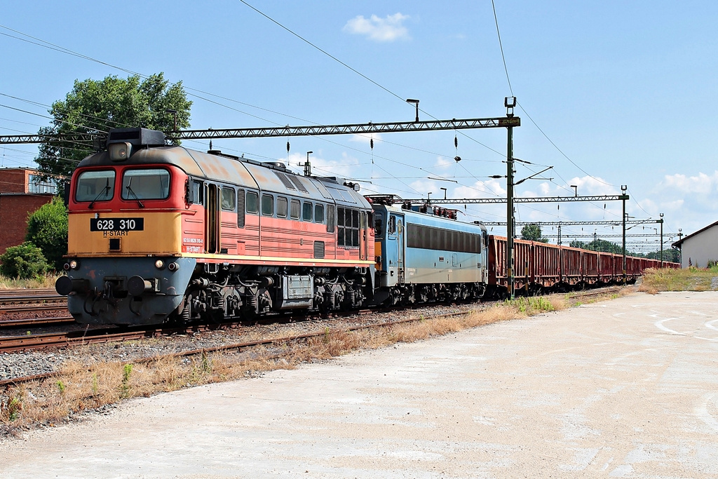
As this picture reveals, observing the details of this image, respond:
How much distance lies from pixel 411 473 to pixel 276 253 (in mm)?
13468

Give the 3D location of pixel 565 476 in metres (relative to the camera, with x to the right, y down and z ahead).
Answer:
(1.66, 1.91, 6.14)

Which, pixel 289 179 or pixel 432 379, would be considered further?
pixel 289 179

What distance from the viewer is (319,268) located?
22.1m

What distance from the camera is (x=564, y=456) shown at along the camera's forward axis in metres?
6.76

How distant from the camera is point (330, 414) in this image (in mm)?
8625

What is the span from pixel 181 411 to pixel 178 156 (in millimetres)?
8475

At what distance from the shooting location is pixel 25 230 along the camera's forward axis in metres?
58.2

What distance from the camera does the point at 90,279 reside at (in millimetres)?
15914

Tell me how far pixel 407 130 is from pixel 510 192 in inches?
198

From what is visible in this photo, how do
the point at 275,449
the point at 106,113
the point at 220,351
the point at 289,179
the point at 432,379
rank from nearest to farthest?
1. the point at 275,449
2. the point at 432,379
3. the point at 220,351
4. the point at 289,179
5. the point at 106,113

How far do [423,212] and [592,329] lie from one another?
460 inches

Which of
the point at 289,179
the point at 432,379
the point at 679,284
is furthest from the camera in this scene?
the point at 679,284

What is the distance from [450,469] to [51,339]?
35.5 ft

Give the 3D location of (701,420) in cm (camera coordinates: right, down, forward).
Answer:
(375, 198, 834)

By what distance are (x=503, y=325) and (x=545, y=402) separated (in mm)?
12455

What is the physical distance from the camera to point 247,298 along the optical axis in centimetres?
1880

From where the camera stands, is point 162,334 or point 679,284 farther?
point 679,284

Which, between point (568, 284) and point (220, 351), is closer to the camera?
point (220, 351)

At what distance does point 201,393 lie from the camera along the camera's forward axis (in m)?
9.92

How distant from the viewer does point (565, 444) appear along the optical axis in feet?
23.7

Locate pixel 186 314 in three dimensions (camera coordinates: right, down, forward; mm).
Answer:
(-3753, 1629, 16562)

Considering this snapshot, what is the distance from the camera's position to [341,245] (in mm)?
22906
